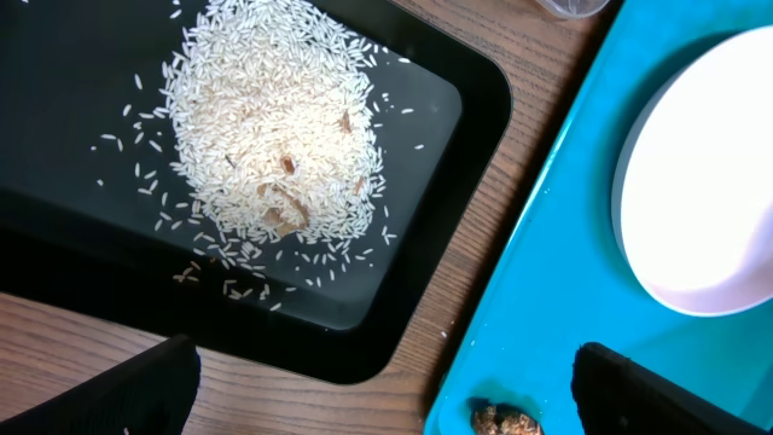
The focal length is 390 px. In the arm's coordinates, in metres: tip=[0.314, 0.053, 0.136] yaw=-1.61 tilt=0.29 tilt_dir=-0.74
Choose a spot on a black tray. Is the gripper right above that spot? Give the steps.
Black tray: pixel (103, 264)
Where the gripper would land: (341, 219)
Offset right in the picture ~ -0.129 m
Offset up in the picture ~ -0.020 m
Picture right, in the arm's axes = (cos(yaw), sin(yaw)) = (cos(-1.61), sin(-1.61)) = (-0.039, -0.999)
Picture up, in the arm's axes = (-sin(yaw), cos(yaw)) = (0.999, -0.039)
Move = offset right * picture right + offset up * picture up = -0.129 * (-0.039, -0.999) + (-0.020) * (0.999, -0.039) = (-0.015, 0.130) m
Goal = tip + move = (0.314, 0.053) + (-0.015, 0.130) = (0.299, 0.183) m
Distance to move = sqrt((-0.015)**2 + 0.130**2) = 0.131 m
Lined up (within 0.02 m)? 0.131 >= 0.02, so no
